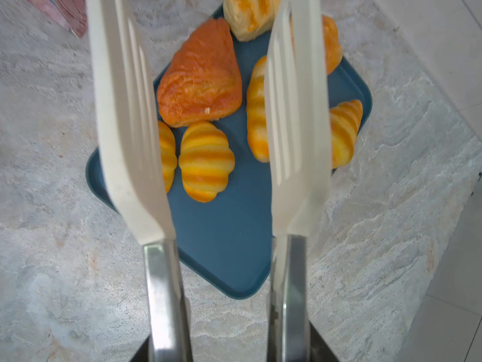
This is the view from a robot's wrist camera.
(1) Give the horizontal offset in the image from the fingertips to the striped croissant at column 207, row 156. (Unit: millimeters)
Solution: Left 23 mm
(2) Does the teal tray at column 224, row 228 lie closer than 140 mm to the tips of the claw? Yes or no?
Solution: No
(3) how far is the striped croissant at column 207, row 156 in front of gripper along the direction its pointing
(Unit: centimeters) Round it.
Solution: 18 cm
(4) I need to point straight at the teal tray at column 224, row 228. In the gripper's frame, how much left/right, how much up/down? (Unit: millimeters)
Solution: Left 4 mm, down 89 mm
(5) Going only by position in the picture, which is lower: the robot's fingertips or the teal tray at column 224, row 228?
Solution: The robot's fingertips
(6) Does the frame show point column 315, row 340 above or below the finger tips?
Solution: Below
